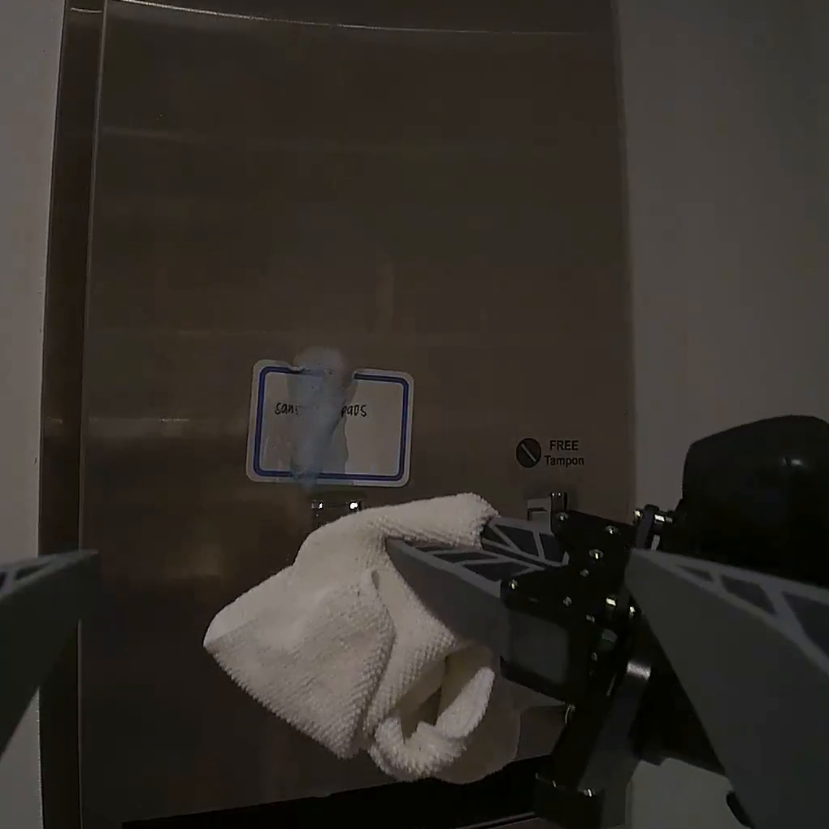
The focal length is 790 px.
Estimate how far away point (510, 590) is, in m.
0.253
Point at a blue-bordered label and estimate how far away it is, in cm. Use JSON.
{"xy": [332, 425], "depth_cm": 39.9}
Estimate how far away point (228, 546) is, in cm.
37.6
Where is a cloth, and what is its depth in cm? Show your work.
Location: (335, 657)
Endpoints: (336, 520), (398, 780)
Apparent span = sqrt((398 - 336)^2 + (780 - 520)^2) = 267 px
Real span: about 9.7 cm
Distance from the camera = focal length * real span / apparent span = 790 * 9.7 / 267 = 28.7 cm
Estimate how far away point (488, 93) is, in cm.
45.0
